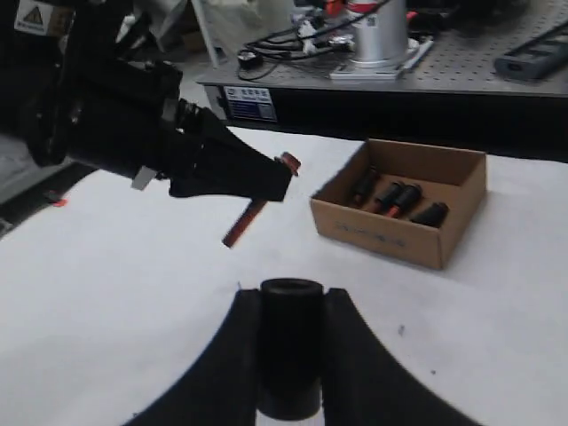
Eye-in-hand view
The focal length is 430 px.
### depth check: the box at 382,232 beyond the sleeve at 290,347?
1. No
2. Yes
2

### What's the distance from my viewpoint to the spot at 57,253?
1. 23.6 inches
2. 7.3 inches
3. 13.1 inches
1

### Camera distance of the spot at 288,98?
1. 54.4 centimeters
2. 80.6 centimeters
2

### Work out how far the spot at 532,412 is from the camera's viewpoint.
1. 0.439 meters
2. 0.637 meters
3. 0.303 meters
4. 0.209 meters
3

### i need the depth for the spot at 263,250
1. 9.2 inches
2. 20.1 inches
2

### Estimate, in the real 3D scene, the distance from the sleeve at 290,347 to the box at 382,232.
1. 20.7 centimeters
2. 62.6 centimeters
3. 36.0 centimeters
3

